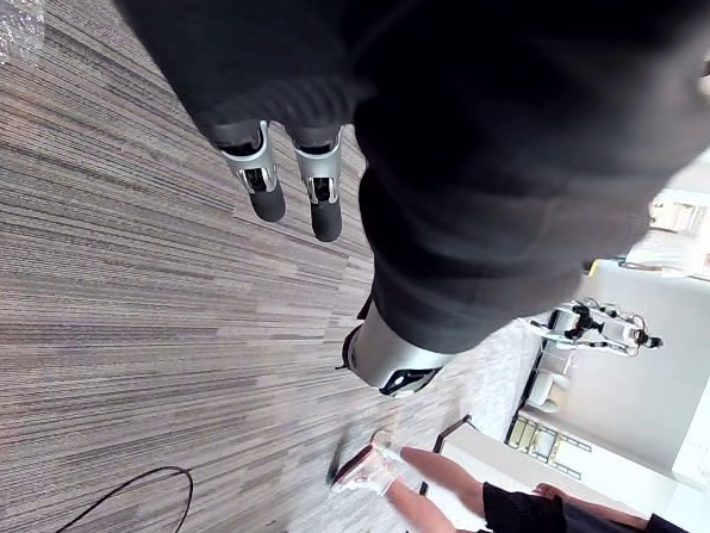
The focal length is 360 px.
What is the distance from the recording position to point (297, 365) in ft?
3.655

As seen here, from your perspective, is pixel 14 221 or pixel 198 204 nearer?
pixel 14 221

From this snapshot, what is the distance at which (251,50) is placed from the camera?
66 millimetres

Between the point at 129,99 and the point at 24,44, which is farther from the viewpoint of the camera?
the point at 129,99

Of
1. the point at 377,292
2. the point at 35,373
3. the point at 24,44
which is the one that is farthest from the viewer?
the point at 35,373

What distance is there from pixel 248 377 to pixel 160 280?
37.8 cm

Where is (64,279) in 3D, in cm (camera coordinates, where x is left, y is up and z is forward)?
(46.7, -2.2, 60.0)

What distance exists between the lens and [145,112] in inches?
24.68

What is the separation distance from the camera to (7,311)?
21.77 inches

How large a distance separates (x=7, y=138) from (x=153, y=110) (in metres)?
0.203

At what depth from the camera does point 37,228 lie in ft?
1.824

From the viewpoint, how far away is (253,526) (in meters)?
1.146

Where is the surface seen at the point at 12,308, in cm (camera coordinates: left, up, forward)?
(51.4, -6.4, 55.6)

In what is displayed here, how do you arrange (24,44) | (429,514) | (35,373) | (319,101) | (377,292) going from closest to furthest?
(319,101), (377,292), (24,44), (35,373), (429,514)

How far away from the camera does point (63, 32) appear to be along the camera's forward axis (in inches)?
20.37

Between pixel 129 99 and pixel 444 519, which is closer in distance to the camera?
pixel 129 99

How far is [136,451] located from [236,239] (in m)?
0.509

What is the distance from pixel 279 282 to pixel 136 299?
346 millimetres

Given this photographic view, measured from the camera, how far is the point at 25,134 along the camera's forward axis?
20.33 inches

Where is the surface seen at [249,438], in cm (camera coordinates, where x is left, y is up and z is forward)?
(30.3, -49.7, 102.8)

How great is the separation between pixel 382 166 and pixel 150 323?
0.798 metres

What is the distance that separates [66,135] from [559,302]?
693 millimetres

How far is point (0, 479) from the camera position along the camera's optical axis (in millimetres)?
595
